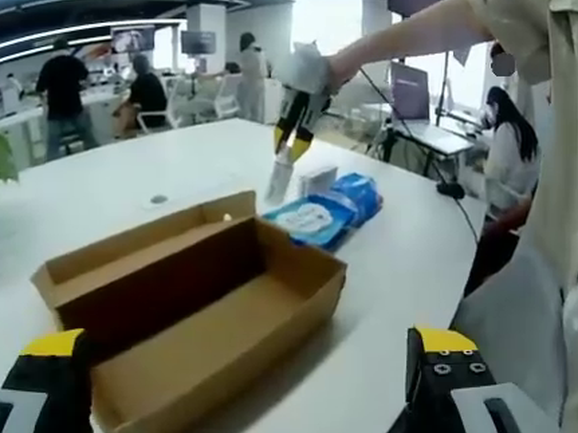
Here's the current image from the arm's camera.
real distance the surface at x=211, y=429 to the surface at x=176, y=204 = 46.6 centimeters
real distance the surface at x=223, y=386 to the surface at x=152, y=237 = 30.6 centimeters
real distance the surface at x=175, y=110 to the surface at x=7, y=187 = 266.0 centimeters
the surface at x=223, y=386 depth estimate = 20.9 centimeters
